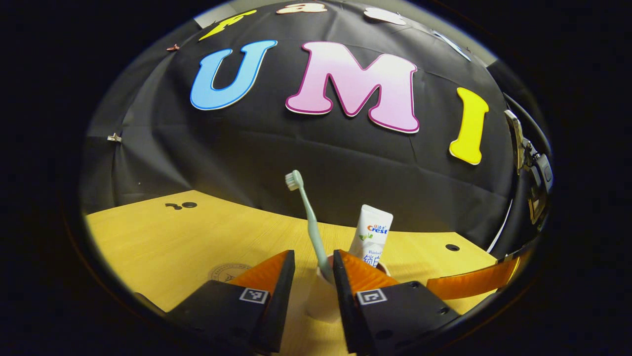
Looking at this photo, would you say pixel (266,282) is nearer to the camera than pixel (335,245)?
yes
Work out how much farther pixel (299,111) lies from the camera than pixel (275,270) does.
26.1 centimeters
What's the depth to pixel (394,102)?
33.4 centimeters
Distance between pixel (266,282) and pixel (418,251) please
42.4 centimeters
